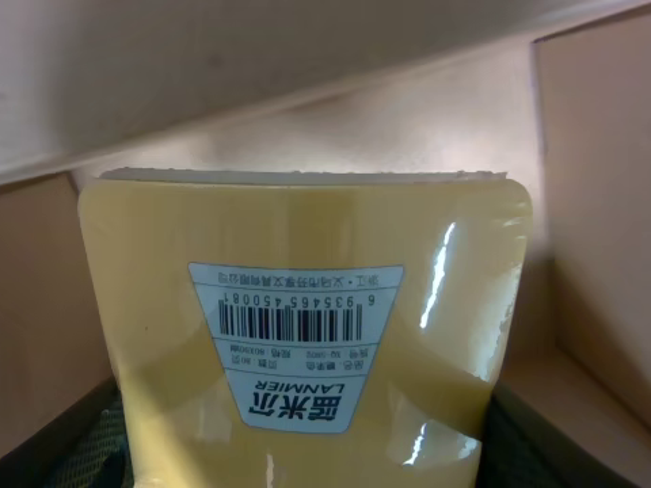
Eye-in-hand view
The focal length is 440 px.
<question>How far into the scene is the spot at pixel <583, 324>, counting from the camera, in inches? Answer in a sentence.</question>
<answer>The spot at pixel <583, 324> is at a depth of 7.0 inches.</answer>
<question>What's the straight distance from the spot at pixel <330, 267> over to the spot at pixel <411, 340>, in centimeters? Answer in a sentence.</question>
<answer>The 3D distance between the spot at pixel <330, 267> and the spot at pixel <411, 340> comes to 2.0 centimeters.</answer>
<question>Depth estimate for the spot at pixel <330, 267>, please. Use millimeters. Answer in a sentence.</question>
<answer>In camera coordinates, the spot at pixel <330, 267> has a depth of 68 millimeters.</answer>
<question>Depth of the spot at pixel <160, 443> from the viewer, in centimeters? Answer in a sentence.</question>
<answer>The depth of the spot at pixel <160, 443> is 7.9 centimeters.</answer>
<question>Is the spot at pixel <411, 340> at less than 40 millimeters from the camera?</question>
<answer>no</answer>
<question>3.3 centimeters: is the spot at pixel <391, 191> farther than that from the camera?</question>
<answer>yes</answer>
